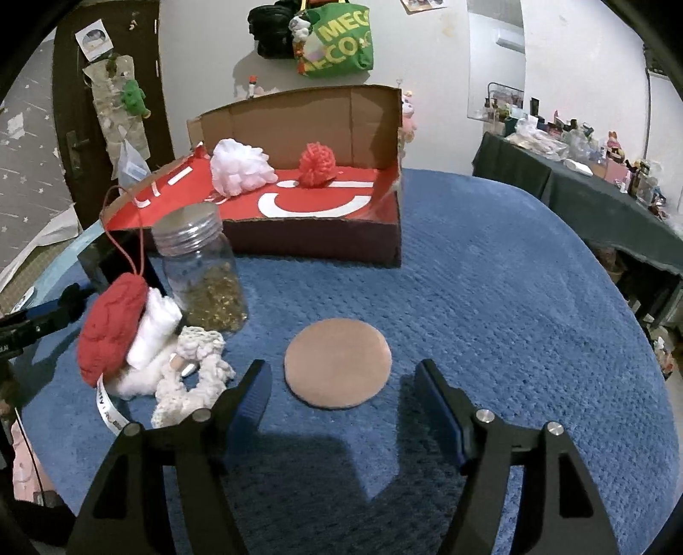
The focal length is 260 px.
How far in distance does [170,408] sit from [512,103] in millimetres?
1469

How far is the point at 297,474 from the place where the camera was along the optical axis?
0.305 ft

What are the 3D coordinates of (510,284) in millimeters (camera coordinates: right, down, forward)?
(132, -10, 175)

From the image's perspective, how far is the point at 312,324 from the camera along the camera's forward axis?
150 millimetres

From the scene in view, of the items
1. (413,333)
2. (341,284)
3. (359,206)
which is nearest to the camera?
(413,333)

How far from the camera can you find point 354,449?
101 mm

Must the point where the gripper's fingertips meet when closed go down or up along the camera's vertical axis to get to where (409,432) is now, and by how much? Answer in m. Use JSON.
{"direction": "down", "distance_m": 0.025}

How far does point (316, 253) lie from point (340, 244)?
23 mm

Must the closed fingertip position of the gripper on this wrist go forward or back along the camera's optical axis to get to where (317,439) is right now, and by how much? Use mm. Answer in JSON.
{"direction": "back", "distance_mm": 24}

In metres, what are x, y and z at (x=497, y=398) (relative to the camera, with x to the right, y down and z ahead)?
(0.080, 0.053, 0.111)

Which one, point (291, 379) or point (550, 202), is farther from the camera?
point (550, 202)

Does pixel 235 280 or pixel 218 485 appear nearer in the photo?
pixel 218 485

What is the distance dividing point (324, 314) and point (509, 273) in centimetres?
15.4

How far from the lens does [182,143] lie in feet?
4.00

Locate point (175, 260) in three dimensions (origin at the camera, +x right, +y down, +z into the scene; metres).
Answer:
(-0.085, -0.018, 0.114)

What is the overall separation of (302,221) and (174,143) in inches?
69.64

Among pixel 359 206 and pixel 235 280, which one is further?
pixel 359 206

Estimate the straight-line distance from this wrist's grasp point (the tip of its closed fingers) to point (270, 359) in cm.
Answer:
4.2

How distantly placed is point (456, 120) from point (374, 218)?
1217 mm

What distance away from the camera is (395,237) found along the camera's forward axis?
170mm

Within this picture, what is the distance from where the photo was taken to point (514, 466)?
0.08m

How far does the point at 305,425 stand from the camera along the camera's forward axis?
0.11m

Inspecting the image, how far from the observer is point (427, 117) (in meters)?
0.97

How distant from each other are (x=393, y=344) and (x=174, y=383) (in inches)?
4.85

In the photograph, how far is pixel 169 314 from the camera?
0.404 feet

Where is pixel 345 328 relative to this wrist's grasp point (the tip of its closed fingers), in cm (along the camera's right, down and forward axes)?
(0.1, -1.9, 1.7)

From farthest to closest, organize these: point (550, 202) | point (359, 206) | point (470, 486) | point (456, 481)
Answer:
point (550, 202) → point (359, 206) → point (456, 481) → point (470, 486)
